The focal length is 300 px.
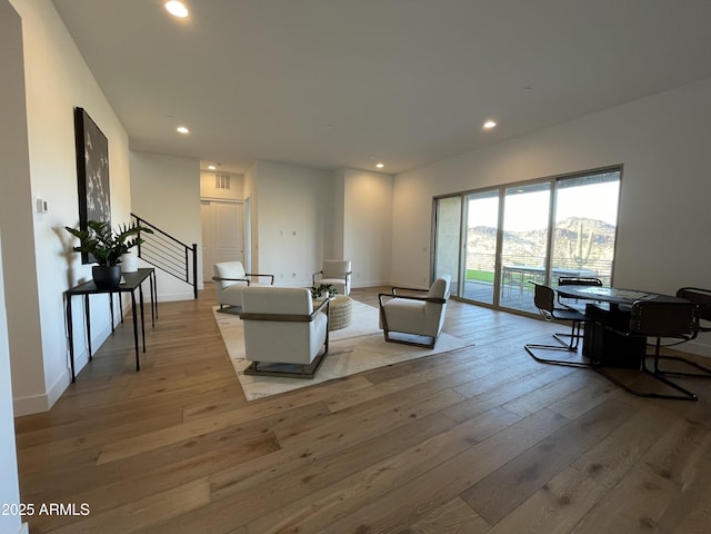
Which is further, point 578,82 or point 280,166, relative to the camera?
point 280,166

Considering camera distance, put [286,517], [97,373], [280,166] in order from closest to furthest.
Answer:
[286,517] → [97,373] → [280,166]

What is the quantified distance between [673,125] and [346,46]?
3.91 metres

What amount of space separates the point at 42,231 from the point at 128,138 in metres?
4.18

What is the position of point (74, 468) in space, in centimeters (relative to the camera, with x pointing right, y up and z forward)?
(-151, -109, 161)

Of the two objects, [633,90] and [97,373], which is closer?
[97,373]

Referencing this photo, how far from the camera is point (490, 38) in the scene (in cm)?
268

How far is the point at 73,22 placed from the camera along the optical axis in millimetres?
2580

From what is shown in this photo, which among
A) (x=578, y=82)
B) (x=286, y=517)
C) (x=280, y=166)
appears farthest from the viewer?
(x=280, y=166)

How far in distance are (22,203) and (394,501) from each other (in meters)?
2.94

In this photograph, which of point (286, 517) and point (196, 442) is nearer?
point (286, 517)

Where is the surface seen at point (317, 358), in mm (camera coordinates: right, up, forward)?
(-395, -944, 3076)

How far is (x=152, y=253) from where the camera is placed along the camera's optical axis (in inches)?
252

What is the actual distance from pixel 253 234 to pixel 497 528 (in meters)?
7.26

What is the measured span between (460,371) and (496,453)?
3.77ft

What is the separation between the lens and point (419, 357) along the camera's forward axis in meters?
3.23

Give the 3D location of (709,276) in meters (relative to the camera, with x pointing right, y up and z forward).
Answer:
(3.90, -0.10, 3.29)

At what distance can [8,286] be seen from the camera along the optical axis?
199 centimetres

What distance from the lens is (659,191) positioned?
3652 millimetres

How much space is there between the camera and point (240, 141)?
5.60 m

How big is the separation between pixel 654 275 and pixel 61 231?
632cm

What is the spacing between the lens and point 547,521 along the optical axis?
1.36m

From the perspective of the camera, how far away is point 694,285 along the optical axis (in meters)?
3.40
